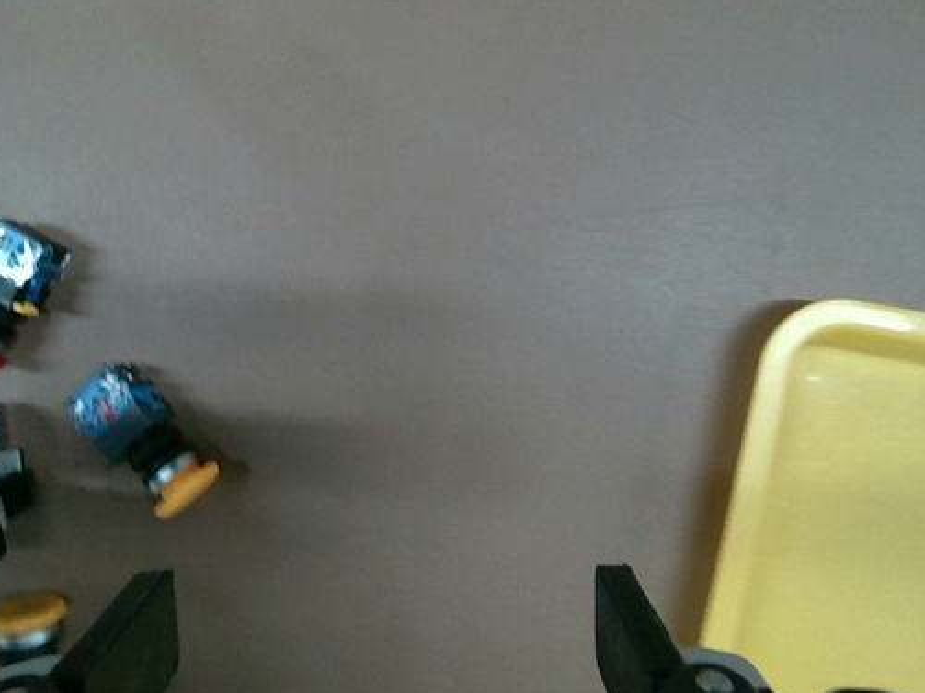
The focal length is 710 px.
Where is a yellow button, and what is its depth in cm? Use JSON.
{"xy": [190, 484], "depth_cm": 35.9}
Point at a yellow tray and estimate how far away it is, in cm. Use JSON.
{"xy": [867, 567], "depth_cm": 36.4}
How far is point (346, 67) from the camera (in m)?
0.38
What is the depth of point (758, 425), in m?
0.34
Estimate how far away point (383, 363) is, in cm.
38.0
